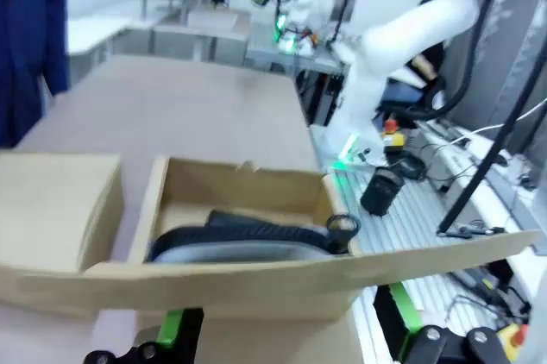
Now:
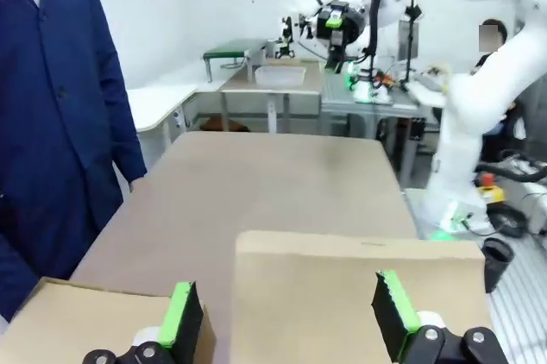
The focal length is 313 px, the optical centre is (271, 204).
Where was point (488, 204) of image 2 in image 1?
[387, 146]
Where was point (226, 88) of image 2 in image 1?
[157, 27]
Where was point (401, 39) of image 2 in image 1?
[336, 1]
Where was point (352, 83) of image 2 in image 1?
[279, 35]
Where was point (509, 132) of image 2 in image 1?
[427, 101]
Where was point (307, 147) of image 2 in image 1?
[225, 75]
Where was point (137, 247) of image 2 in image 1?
[66, 138]
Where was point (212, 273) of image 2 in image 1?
[130, 157]
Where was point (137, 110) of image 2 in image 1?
[72, 37]
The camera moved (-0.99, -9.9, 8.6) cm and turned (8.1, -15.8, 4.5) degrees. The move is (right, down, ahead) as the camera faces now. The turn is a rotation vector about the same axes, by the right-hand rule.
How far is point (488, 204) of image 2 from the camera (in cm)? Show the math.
In image 1: (387, 146)
Lens distortion: too large to triangulate
Depth by eye ≈ 76.5 cm
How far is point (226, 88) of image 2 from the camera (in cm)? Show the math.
In image 1: (157, 27)
Lens distortion: too large to triangulate
Depth by eye ≈ 176.9 cm
